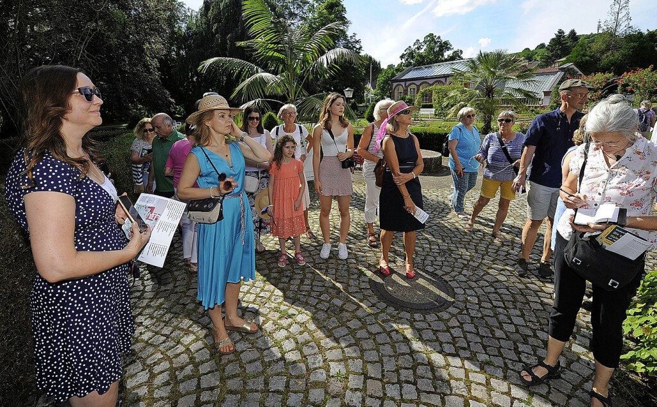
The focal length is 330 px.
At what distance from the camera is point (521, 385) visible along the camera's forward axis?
251 centimetres

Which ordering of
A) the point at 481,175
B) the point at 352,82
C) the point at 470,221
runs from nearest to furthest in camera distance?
the point at 470,221 → the point at 481,175 → the point at 352,82

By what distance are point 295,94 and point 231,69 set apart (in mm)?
3113

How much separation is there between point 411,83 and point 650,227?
68.2 m

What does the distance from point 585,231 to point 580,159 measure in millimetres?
551

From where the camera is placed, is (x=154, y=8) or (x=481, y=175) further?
(x=154, y=8)

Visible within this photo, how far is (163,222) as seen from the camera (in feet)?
6.76

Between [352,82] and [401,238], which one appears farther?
[352,82]

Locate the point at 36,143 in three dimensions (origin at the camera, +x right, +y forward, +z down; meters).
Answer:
(-1.31, 1.48, -0.27)

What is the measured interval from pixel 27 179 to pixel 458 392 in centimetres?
291

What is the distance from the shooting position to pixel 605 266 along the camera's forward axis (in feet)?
6.57

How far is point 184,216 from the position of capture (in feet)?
13.5

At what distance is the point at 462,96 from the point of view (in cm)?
1998

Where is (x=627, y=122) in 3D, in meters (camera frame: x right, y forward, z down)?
(1.79, 1.96, -0.49)

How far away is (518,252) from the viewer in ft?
15.5

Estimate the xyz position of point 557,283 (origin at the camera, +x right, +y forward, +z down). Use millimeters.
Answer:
(1684, 2420, 590)

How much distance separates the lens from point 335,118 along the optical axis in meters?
4.59

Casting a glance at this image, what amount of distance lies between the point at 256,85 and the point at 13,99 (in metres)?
5.50

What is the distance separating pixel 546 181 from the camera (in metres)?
3.88

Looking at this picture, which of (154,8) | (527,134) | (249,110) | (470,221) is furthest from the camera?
(154,8)

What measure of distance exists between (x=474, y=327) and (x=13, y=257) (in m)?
3.82

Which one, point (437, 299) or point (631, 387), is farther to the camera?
point (437, 299)

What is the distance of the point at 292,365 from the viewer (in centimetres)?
273
